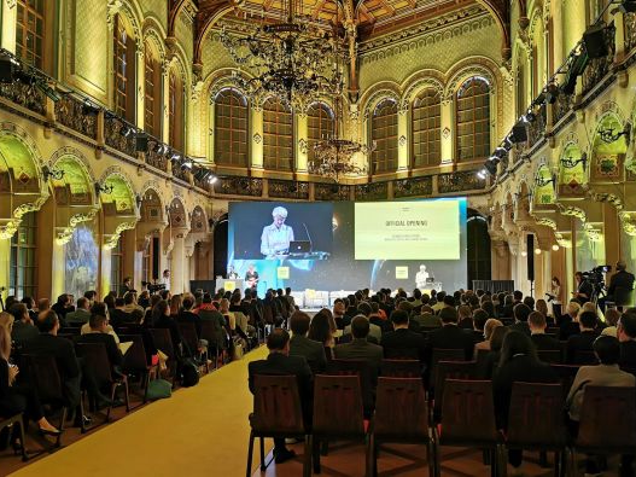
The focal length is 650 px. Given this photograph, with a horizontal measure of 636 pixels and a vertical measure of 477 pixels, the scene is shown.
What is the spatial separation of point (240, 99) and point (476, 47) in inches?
352

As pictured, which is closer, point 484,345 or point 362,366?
point 362,366

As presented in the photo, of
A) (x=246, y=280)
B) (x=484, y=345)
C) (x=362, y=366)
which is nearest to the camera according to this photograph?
(x=362, y=366)

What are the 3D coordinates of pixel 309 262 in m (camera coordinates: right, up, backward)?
(-0.29, -0.84, -22.55)

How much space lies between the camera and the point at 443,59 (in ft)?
78.7

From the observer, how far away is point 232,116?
24.8 m

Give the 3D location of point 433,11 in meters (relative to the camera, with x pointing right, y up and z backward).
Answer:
(4.26, 8.33, -23.78)

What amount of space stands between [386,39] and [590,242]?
45.9ft

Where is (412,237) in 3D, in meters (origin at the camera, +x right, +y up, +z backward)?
(3.10, 0.04, -21.33)

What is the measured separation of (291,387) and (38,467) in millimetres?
2468

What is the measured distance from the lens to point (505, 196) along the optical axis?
1968 centimetres

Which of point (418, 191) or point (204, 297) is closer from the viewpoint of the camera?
point (204, 297)

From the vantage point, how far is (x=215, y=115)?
24410 mm

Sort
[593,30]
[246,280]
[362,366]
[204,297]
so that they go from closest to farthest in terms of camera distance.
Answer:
[362,366] → [593,30] → [204,297] → [246,280]

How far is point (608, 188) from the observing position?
35.7 ft

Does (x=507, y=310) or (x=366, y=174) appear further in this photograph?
(x=366, y=174)

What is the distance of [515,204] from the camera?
17.4 m

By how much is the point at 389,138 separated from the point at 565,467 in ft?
71.0

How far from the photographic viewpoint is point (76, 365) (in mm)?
6428

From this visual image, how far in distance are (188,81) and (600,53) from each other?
1582cm

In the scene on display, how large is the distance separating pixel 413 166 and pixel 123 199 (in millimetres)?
12087

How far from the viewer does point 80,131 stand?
13.7 meters

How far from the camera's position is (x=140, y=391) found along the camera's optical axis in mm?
9354
